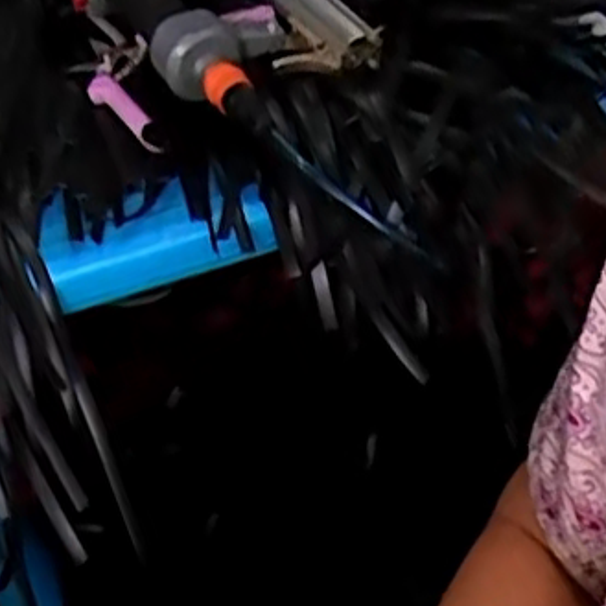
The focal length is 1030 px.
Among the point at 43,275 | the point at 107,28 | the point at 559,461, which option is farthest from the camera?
the point at 107,28

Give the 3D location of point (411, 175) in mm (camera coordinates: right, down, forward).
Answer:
(62, -72, 591)

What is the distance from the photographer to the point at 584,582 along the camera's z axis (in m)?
0.34

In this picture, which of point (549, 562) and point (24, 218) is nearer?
point (549, 562)

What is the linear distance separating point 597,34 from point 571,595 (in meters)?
0.46

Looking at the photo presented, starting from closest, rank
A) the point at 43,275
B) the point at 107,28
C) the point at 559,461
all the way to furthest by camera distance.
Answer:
the point at 559,461 → the point at 43,275 → the point at 107,28

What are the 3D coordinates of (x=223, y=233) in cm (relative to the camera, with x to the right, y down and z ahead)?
(-4.8, -4.2, 62.6)

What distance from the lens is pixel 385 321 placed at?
0.59 meters

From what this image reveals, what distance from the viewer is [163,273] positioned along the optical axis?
63.5 cm

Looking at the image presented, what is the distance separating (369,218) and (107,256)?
0.16 m

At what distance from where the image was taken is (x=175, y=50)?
65.7 centimetres

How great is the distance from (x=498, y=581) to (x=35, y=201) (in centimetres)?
41.1

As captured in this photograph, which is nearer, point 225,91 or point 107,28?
point 225,91

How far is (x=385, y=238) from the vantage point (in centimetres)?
60.0

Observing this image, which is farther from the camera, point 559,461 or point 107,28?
point 107,28

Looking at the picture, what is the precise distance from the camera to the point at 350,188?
0.61 m

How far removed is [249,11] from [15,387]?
0.31 metres

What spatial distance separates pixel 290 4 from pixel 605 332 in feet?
1.53

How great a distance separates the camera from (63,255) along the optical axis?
2.021 ft

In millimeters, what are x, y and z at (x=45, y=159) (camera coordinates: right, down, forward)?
(-166, -92, 667)

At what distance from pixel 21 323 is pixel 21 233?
0.06m

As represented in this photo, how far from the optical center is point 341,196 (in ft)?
2.01

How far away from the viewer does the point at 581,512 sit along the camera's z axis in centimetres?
32.0
